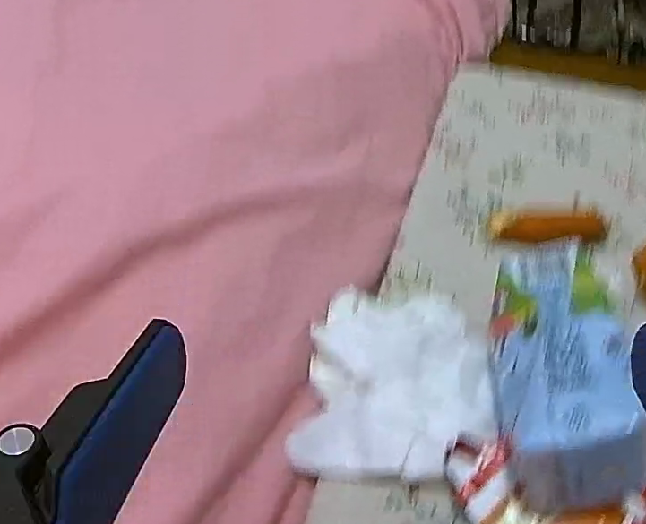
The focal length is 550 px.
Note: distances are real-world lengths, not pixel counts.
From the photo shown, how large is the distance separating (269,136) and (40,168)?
14.1 centimetres

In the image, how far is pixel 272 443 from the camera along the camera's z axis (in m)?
0.24

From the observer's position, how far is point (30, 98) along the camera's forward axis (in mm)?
338

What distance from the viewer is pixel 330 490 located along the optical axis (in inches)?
9.28

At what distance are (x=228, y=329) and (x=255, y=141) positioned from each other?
0.411 feet

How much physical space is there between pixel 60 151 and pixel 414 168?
237 millimetres

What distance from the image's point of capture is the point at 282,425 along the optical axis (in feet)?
0.81

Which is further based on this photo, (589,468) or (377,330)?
(377,330)

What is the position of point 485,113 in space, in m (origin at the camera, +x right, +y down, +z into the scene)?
(0.131, -0.120, 0.422)

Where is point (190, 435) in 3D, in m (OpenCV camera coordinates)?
(-0.056, 0.073, 0.218)

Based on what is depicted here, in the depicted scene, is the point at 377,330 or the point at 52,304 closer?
the point at 52,304

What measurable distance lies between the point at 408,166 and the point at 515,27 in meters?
1.18

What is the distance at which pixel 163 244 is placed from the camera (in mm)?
257

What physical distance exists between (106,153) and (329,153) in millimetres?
139

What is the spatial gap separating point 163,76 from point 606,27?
1.33 m

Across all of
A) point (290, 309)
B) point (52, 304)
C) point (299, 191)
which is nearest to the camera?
point (52, 304)

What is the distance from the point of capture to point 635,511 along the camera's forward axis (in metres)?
0.20

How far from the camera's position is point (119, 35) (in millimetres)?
407

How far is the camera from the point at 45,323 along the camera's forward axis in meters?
0.22

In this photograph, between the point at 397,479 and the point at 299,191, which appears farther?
the point at 299,191

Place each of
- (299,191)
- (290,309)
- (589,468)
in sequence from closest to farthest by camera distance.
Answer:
(589,468), (290,309), (299,191)

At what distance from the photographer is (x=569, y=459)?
17.8 centimetres

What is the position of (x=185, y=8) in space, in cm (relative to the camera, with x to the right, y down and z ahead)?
(-13.2, -22.3, 45.2)
